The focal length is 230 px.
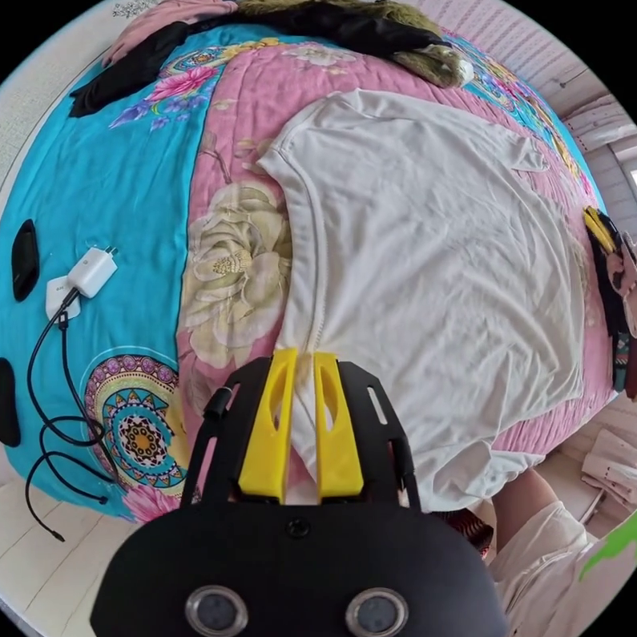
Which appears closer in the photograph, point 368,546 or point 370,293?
point 368,546

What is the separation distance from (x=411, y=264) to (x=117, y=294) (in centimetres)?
32.5

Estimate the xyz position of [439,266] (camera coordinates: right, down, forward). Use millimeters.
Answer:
(136, -62, 234)

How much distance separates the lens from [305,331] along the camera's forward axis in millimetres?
191

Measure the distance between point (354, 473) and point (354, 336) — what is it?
153 millimetres

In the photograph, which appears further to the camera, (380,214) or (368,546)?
(380,214)

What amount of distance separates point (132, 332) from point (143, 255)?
0.292ft

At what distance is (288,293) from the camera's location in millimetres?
204

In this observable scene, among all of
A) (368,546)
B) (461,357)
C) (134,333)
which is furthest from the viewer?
(461,357)

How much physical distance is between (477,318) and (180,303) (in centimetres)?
32.5

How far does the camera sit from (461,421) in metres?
0.22

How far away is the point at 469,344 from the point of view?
229 mm

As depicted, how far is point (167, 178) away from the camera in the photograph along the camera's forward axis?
207mm

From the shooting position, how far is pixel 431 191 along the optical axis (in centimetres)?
24.4

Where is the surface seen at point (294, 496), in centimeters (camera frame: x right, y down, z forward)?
(-2.3, 18.5, 18.8)

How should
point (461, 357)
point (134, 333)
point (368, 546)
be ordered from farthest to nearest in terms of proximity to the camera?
point (461, 357)
point (134, 333)
point (368, 546)

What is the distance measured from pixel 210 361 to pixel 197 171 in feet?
0.71

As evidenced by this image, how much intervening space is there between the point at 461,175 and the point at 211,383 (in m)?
0.41

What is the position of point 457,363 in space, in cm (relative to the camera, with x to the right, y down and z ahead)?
(15.6, 4.5, 22.3)

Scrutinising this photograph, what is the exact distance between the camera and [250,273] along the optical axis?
0.21 meters

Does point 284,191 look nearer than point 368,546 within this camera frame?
No

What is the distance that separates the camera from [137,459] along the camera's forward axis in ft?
0.56

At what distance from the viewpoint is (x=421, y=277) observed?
22.8 cm
